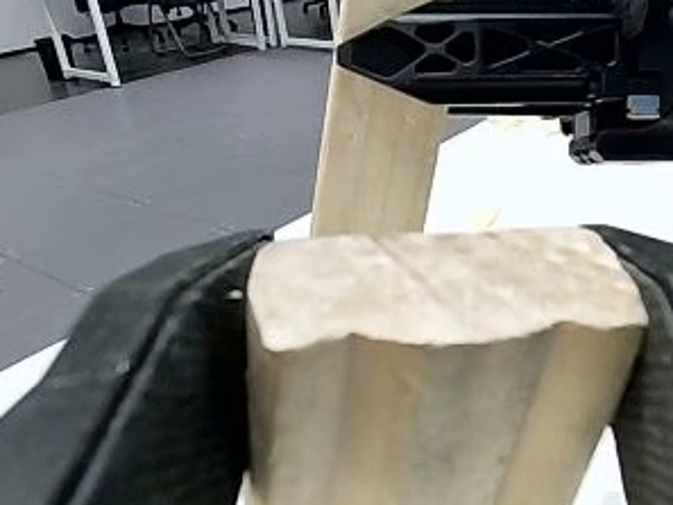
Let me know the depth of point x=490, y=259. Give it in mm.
77mm or so.
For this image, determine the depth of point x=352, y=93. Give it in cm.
Maybe 21.2cm.
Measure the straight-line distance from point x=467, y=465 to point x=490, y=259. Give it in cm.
Approximately 2.3cm.
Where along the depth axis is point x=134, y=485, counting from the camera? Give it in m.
Roughly 0.064m.
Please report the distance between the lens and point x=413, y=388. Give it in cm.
About 7.0cm.
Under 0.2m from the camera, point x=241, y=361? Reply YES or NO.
YES
